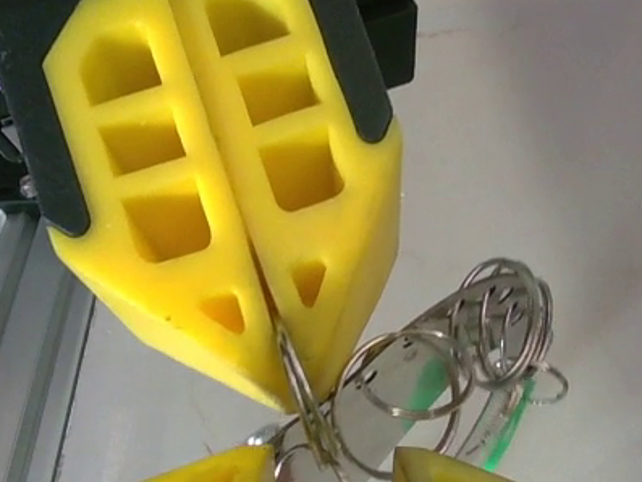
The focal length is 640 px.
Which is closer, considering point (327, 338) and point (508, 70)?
point (327, 338)

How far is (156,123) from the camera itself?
9.0 cm

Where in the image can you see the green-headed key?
(427, 382)

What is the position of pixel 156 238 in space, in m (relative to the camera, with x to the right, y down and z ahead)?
(-0.024, 0.000, 0.093)

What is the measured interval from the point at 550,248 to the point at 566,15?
0.236m

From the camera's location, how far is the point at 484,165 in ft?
1.253

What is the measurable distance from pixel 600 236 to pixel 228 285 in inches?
12.15

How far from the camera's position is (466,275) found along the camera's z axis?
331 millimetres

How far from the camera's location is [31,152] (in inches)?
3.50

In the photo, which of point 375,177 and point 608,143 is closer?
point 375,177

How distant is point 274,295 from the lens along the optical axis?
0.280 feet

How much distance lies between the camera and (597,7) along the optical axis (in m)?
0.489

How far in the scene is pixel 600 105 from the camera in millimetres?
415

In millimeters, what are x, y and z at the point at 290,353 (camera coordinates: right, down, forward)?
(-4, 15, 84)

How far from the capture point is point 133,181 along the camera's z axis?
0.286ft

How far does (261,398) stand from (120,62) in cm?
5.4

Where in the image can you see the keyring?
(500, 322)

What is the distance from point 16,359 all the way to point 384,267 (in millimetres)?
264
